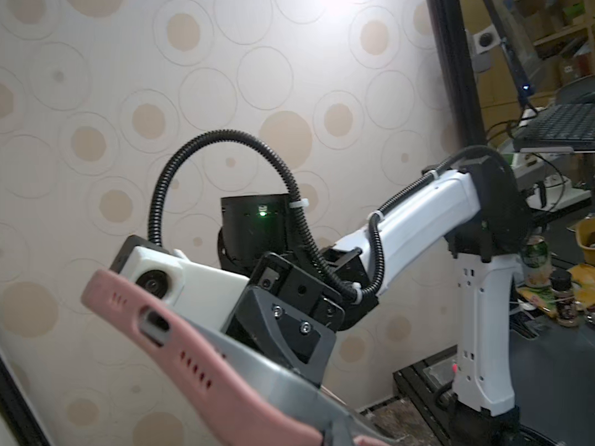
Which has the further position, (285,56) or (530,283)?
(530,283)

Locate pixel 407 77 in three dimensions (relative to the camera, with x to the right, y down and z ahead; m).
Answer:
(0.218, -0.270, 0.738)

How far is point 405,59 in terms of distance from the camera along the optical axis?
732 mm

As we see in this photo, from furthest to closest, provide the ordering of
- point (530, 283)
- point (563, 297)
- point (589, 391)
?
point (530, 283) > point (563, 297) > point (589, 391)

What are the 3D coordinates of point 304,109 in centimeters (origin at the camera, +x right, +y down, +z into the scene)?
(1.3, -20.4, 71.9)

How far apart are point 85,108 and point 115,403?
543 millimetres

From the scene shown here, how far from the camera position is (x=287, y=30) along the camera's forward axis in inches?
27.19

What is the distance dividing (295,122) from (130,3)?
0.337m

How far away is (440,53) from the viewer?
732mm

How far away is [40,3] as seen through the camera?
0.621 meters

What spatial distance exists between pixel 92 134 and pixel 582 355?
0.989 meters

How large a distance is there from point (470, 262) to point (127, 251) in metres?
0.416

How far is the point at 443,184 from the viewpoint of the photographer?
0.428 m

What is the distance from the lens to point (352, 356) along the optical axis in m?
0.818

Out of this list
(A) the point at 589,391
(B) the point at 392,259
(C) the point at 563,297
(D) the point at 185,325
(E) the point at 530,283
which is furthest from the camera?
(E) the point at 530,283

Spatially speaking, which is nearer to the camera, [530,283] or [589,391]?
[589,391]

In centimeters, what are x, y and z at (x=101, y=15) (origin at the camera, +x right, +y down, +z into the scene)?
(-33.2, -32.9, 63.8)

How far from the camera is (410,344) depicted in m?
0.836

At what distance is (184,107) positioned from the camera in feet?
2.251

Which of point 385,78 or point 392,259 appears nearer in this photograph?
point 392,259

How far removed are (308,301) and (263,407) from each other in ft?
0.597

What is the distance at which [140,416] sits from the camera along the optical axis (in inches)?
30.25

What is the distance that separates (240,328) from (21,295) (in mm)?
669
